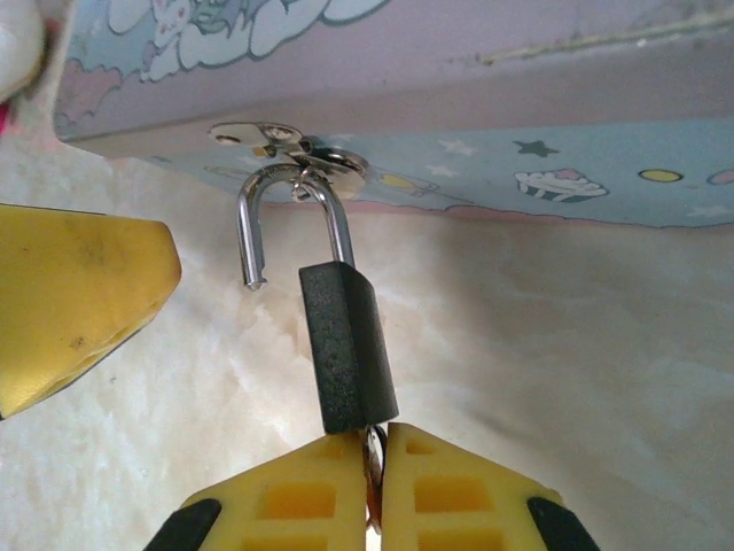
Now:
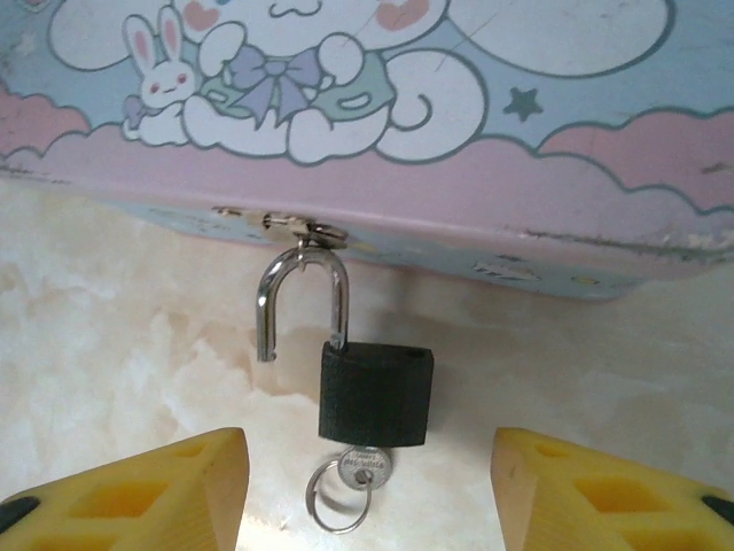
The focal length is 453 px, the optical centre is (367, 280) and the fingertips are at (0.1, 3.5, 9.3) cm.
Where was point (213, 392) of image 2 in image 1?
[266, 356]
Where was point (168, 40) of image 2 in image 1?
out of view
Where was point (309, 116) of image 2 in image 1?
[268, 6]
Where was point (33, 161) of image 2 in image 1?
[89, 121]
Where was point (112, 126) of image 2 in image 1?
[134, 74]
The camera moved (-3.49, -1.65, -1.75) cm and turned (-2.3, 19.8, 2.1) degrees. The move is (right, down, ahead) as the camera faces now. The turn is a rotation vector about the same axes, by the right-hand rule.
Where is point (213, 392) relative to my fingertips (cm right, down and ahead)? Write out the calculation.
Match in image 1: (266, 356)
Lens distortion: small
Corrected for the turn = (266, 356) rotated by (2.3, -19.8, -2.1) degrees = (85, 355)
Disparity in x = 85 - 213 = -128 px
Pixels from centre = 85 - 367 = -282 px
Depth = (focal length × move right - pixels from centre × move ahead) / disparity = (453 × (-3.49) - (-282) × (-1.75)) / (-128) = (-1580.97 - 493.5) / (-128) = -2074.47 / (-128) = 16.2 cm
Right of the camera = (x - centre x) × depth / focal length = (213 - 367) × 16.2 / 453 = -5.5 cm
Down from the camera = (y - centre y) × depth / focal length = (392 - 280) × 16.2 / 453 = 4.0 cm
Offset = (right, down, depth) - fingertips = (-5.5, 4.0, 16.2) - (0.1, 3.5, 9.3) = (-5.6, 0.5, 6.9) cm
Would closing now pinch that exact spot? no
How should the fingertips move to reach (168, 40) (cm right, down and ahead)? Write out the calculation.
Match in image 1: out of view, so can't triangulate
Estimated depth ≈ 9.5 cm
Right of the camera = (x - centre x) × depth / focal length = (168 - 367) × 9.5 / 453 = -4.2 cm
Down from the camera = (y - centre y) × depth / focal length = (40 - 280) × 9.5 / 453 = -5.0 cm
Offset = (right, down, depth) - fingertips = (-4.2, -5.0, 9.5) - (0.1, 3.5, 9.3) = (-4.3, -8.5, 0.2) cm
Would closing now pinch that exact spot? no
